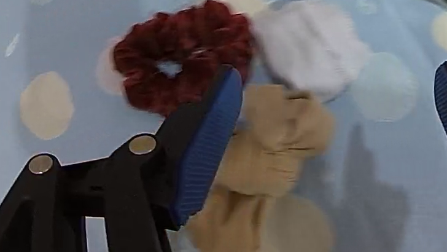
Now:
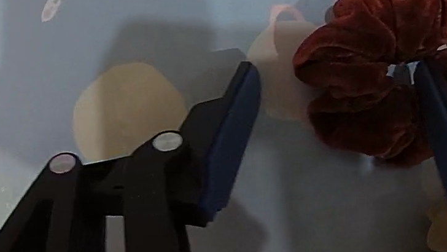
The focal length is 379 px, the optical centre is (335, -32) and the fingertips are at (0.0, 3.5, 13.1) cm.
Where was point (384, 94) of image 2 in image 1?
[153, 76]
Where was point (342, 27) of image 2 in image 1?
[126, 42]
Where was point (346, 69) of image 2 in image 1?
[128, 61]
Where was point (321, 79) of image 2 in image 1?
[125, 71]
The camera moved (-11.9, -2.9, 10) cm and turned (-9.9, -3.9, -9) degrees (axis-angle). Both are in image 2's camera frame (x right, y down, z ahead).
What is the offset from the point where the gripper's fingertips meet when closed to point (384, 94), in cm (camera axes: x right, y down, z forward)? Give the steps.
In image 1: (153, 76)
Lens distortion: too large to triangulate
Depth by eye ≈ 11.1 cm
Right of the camera ≈ 1.5 cm
Down from the camera ≈ 3.9 cm
Offset = (right, down, depth) - fingertips = (1.5, 3.9, 11.1) - (0.0, 3.5, 13.1) = (1.5, 0.4, -2.0) cm
Between the fingers? yes
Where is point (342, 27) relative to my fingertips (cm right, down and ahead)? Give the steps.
In image 1: (126, 42)
Lens distortion: too large to triangulate
Depth by eye ≈ 11.3 cm
Right of the camera = (x - centre x) * depth / focal length = (342 - 335) * 11.3 / 379 = 0.2 cm
Down from the camera = (y - centre y) * depth / focal length = (27 - (-32)) * 11.3 / 379 = 1.8 cm
Offset = (right, down, depth) - fingertips = (0.2, 1.8, 11.3) - (0.0, 3.5, 13.1) = (0.2, -1.7, -1.8) cm
Between the fingers? no
